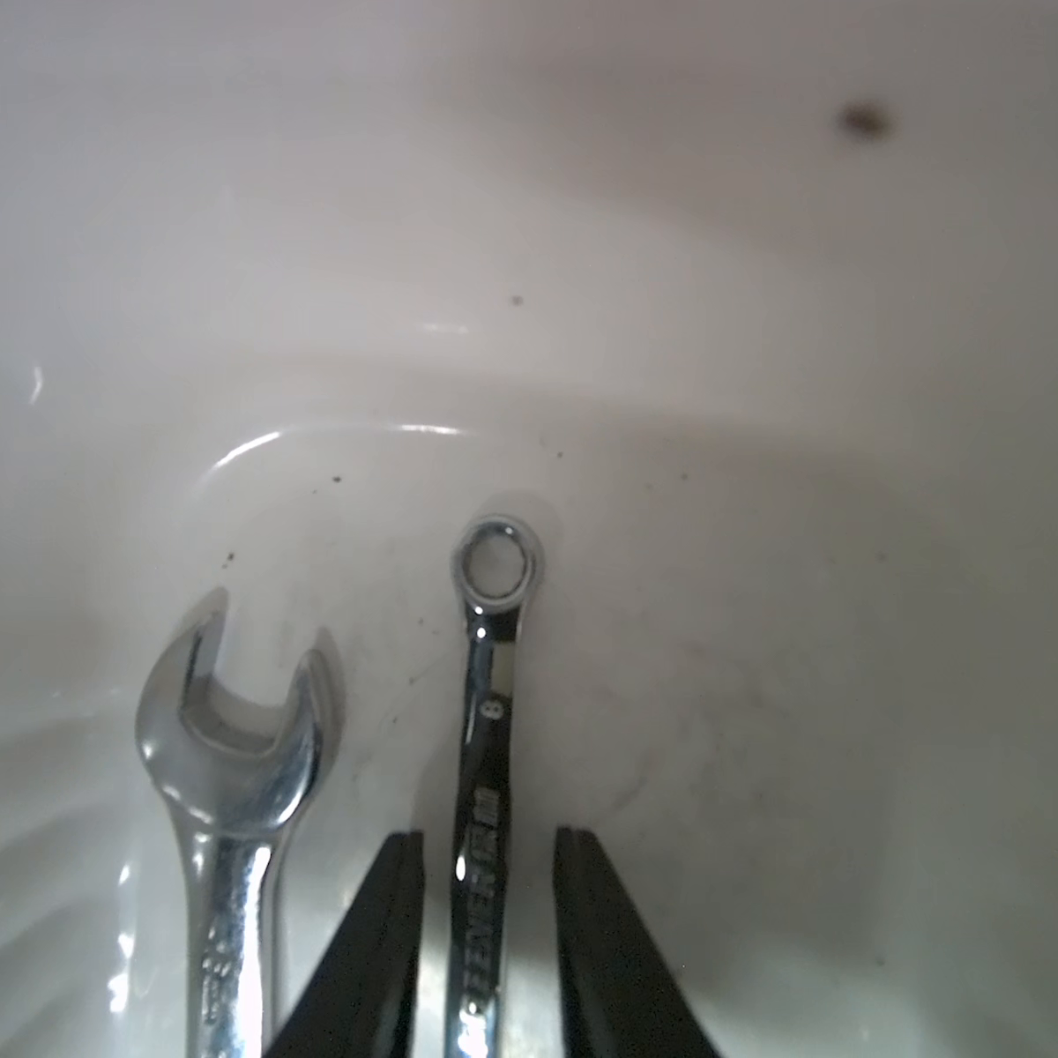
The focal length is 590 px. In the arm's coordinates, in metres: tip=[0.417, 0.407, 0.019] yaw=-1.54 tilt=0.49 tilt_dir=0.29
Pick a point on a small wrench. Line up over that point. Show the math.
Small wrench: at (485, 733)
Where the gripper would land: (479, 865)
Gap right in the image ≈ 0.001 m
Gap up in the image ≈ 0.020 m
Image right, in the arm's axes = (cos(yaw), sin(yaw)) = (cos(-1.54), sin(-1.54)) = (0.031, -1.000)
Image up, in the arm's axes = (-sin(yaw), cos(yaw)) = (1.000, 0.031)
Move = gap right × image right + gap up × image up = 0.001 × (0.031, -1.000) + 0.020 × (1.000, 0.031) = (0.020, 0.000) m
Target = tip + move = (0.417, 0.407) + (0.020, 0.000) = (0.437, 0.407) m
Distance to move = √(0.020² + 0.000²) = 0.02000 m
Lined up already (within 0.02 m)? 0.02000 ≥ 0.02, so no
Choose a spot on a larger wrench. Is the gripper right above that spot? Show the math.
Larger wrench: at (229, 778)
Where the gripper would land: (479, 865)
Gap right in the image ≈ -0.042 m
Gap up in the image ≈ 0.011 m
Image right, in the arm's axes = (cos(yaw), sin(yaw)) = (cos(-1.54), sin(-1.54)) = (0.031, -1.000)
Image up, in the arm's axes = (-sin(yaw), cos(yaw)) = (1.000, 0.031)
Move = gap right × image right + gap up × image up = -0.042 × (0.031, -1.000) + 0.011 × (1.000, 0.031) = (0.010, 0.042) m
Target = tip + move = (0.417, 0.407) + (0.010, 0.042) = (0.427, 0.449) m
Distance to move = √(0.010² + 0.042²) = 0.043 m
Lined up (within 0.02 m)? 0.043 ≥ 0.02, so no
